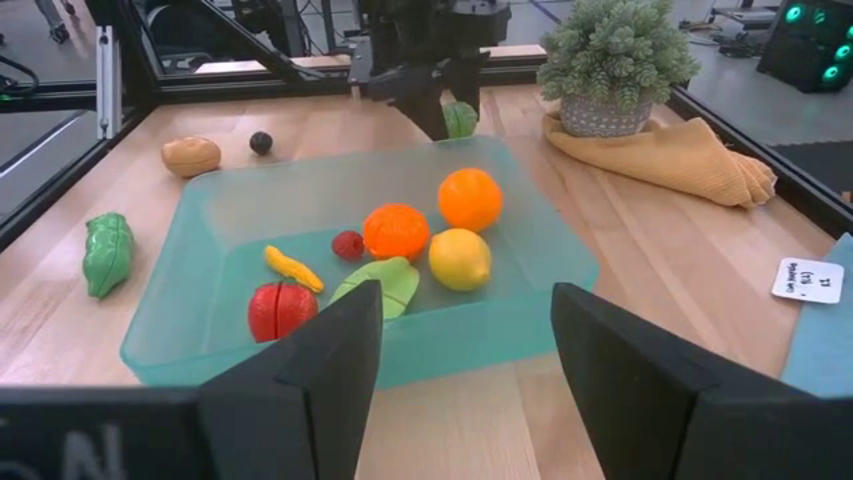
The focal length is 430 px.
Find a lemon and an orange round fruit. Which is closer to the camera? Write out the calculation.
Lemon: pixel (460, 254), depth ≈ 29.8 cm
Orange round fruit: pixel (469, 191), depth ≈ 34.2 cm
Depths: 29.8 < 34.2
Closer: lemon
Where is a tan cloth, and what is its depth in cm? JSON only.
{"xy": [676, 158], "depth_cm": 41.4}
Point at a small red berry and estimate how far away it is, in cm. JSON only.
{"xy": [348, 244], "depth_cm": 34.3}
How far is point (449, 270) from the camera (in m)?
0.299
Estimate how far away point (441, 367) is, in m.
0.255
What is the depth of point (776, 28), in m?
2.794
